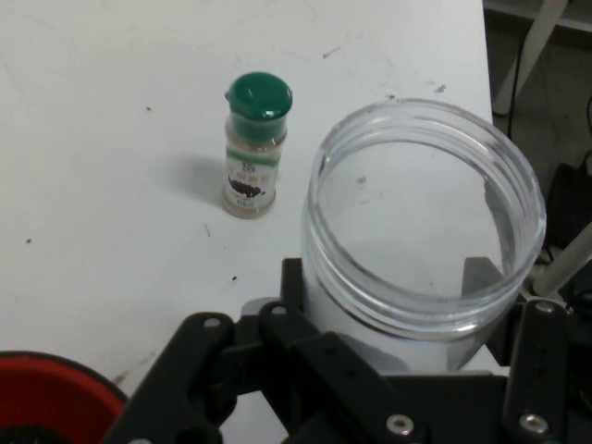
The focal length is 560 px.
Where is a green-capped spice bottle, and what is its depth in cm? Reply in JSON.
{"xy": [260, 97], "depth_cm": 31.8}
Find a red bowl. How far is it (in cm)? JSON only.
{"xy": [50, 392], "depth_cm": 27.4}
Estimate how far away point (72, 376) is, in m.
0.265
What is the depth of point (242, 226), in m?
0.392
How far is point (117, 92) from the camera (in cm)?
44.6
